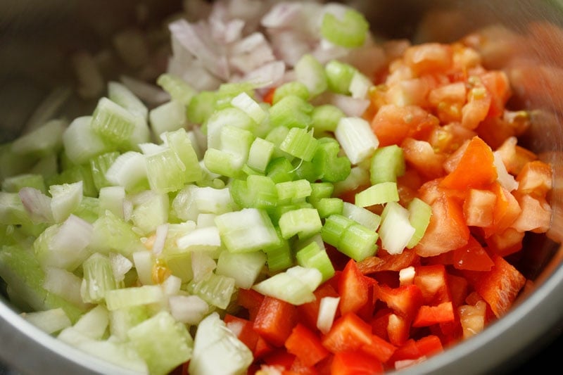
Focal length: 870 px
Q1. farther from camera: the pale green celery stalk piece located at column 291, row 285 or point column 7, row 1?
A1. point column 7, row 1

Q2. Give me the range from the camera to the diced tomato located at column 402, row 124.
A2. 24.7 centimetres

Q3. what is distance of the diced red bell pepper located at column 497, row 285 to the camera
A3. 22.0 centimetres

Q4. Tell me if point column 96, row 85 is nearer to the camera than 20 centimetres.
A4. nope

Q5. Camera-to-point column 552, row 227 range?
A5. 22.8 centimetres

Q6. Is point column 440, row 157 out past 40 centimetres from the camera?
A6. nope

